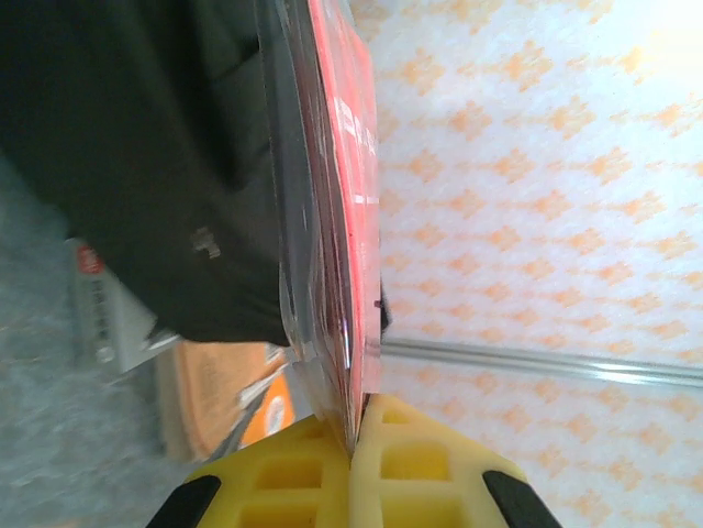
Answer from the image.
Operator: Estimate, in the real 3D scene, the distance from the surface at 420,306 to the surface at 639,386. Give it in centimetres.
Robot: Approximately 46.6 cm.
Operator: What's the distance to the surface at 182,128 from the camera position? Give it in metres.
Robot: Approximately 0.176 m.
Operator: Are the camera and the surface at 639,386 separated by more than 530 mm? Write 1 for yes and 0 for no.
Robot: 1
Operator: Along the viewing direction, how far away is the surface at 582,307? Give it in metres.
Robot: Approximately 0.794 m.
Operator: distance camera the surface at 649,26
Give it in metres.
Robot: Approximately 0.453 m.
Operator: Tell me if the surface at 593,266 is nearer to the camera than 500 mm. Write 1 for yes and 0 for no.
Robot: 0
